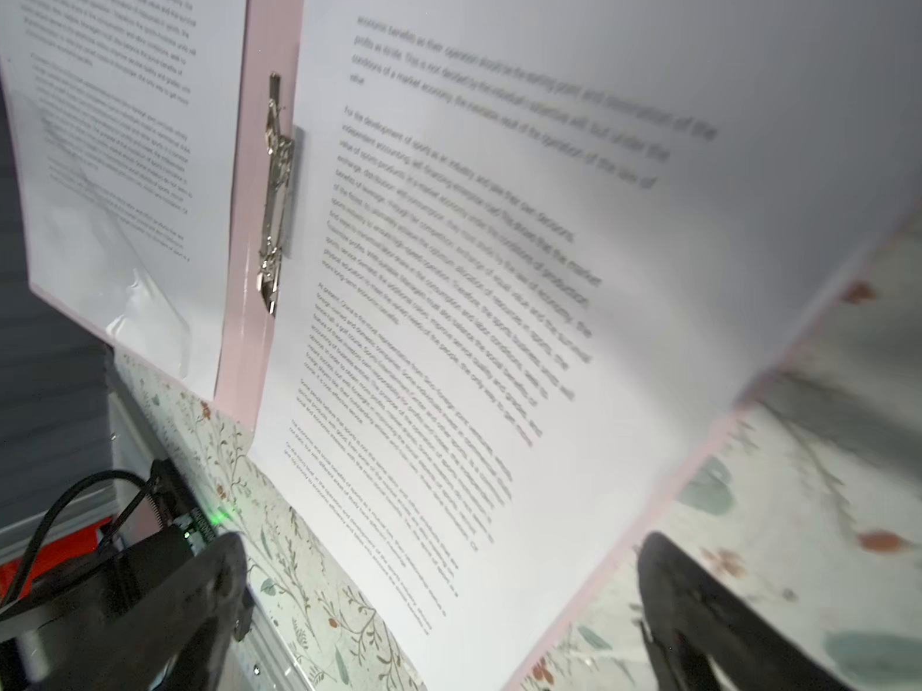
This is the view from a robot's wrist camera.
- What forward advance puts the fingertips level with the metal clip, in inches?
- 6.2 inches.
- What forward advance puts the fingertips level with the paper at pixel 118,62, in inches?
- 8.8 inches.
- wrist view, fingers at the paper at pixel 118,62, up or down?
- Up.
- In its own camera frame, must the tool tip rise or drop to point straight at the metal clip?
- Up.
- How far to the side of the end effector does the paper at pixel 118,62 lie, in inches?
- 7.7 inches to the left.
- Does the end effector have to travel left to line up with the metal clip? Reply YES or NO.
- YES.
